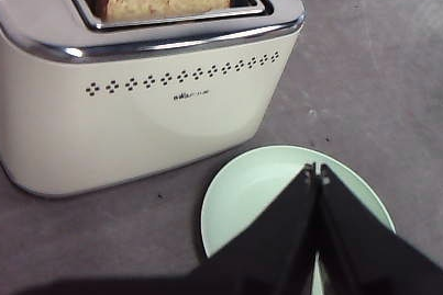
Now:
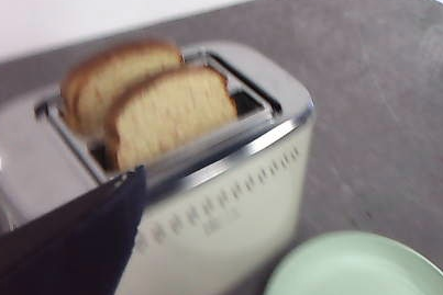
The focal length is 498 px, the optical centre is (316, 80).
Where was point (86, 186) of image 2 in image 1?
[73, 21]
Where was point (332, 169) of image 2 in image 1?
[304, 93]
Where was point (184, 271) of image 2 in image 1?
[146, 132]
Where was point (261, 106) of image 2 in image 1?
[254, 4]
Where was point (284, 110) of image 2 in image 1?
[275, 12]
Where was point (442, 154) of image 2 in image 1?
[410, 107]
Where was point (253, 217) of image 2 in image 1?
[221, 104]
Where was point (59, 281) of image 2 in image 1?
on the gripper
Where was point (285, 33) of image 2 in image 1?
out of view
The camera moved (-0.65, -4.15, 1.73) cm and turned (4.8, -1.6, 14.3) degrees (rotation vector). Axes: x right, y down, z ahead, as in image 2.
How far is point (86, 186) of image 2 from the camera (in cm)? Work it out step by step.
Match in image 1: (73, 21)
Lens distortion: small
Without the rotation = (73, 21) rotated by (-4.8, 1.6, -14.3) degrees = (88, 122)
Disparity in y = 122 - 186 = -64 px
Pixels from centre = 122 - 80 = 42 px
Depth = (focal length * move down - pixels from centre * move ahead) / disparity = (498 * (-4.15) - 42 * 1.73) / (-64) = (-2066.7 - 72.66) / (-64) = -2139.36 / (-64) = 33.4 cm
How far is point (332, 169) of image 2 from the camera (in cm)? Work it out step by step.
Match in image 1: (304, 93)
Lens distortion: small
Without the rotation = (304, 93) rotated by (-4.8, 1.6, -14.3) degrees = (327, 135)
Disparity in y = 135 - 169 = -34 px
Pixels from centre = 135 - 80 = 55 px
Depth = (focal length * move down - pixels from centre * move ahead) / disparity = (498 * (-4.15) - 55 * 1.73) / (-34) = (-2066.7 - 95.15) / (-34) = -2161.85 / (-34) = 63.6 cm
